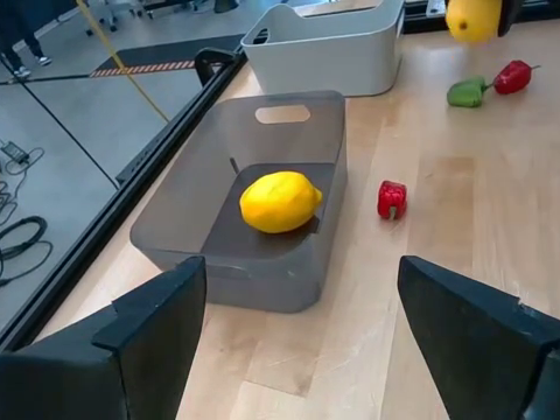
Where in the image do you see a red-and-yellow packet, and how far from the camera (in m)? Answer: I don't see the red-and-yellow packet anywhere in the frame.
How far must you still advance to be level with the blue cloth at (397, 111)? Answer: I can't answer that: there isn't a blue cloth in the photo.
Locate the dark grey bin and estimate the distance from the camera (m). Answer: (279, 128), 0.390 m
